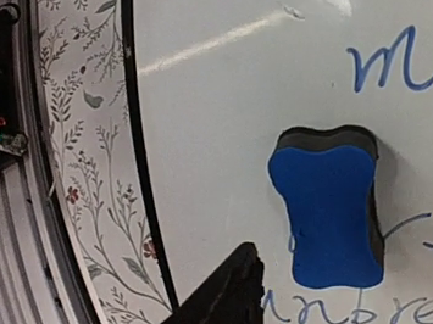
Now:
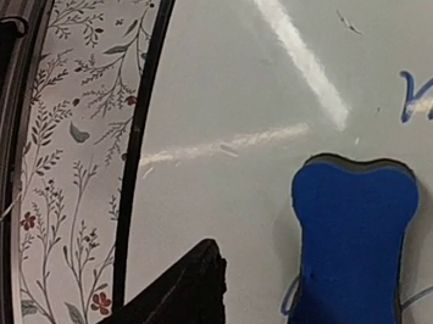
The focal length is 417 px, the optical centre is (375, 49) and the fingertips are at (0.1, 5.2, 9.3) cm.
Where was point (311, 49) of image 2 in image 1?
[262, 39]
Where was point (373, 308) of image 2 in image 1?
[354, 254]
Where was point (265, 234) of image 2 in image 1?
[261, 194]
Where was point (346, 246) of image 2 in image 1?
[322, 209]
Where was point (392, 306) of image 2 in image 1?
[369, 249]
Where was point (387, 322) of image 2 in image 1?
[367, 262]
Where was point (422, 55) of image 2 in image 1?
[365, 30]
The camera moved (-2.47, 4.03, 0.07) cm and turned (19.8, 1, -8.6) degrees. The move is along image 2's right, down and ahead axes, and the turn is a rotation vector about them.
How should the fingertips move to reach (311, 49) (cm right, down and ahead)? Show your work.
Match in image 1: (262, 39)
Lens distortion: small
Corrected for the turn = (262, 39) rotated by (-19.8, -1, 8.6) degrees = (240, 169)
Parallax in y = 169 - 49 = 120 px
Pixels from centre = 169 - 49 = 120 px
Depth = (focal length * move down - pixels from centre * move ahead) / parallax = (417 * 4.03 - 120 * 0.07) / 120 = (1680.51 - 8.4) / 120 = 1672.11 / 120 = 13.9 cm
Right of the camera = (x - centre x) * depth / focal length = (311 - 375) * 13.9 / 417 = -2.1 cm
Down from the camera = (y - centre y) * depth / focal length = (49 - 49) * 13.9 / 417 = 0.0 cm
Offset = (right, down, depth) - fingertips = (-2.1, 0.0, 13.9) - (0.1, 5.2, 9.3) = (-2.2, -5.2, 4.6) cm
Would closing now pinch that exact spot? no
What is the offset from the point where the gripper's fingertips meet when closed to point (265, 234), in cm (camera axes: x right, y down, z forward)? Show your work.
Match in image 1: (261, 194)
Lens distortion: noticeable, but triangulation still works here
Corrected for the turn = (261, 194) rotated by (-19.8, -1, 8.6) degrees = (192, 362)
Parallax in y = 362 - 234 = 128 px
Pixels from centre = 362 - 49 = 313 px
Depth = (focal length * move down - pixels from centre * move ahead) / parallax = (417 * 4.03 - 313 * 0.07) / 128 = (1680.51 - 21.91) / 128 = 1658.6 / 128 = 13.0 cm
Right of the camera ≈ -3.8 cm
Down from the camera ≈ 6.4 cm
Offset = (right, down, depth) - fingertips = (-3.8, 6.4, 13.0) - (0.1, 5.2, 9.3) = (-3.9, 1.2, 3.7) cm
Would closing now pinch that exact spot? no
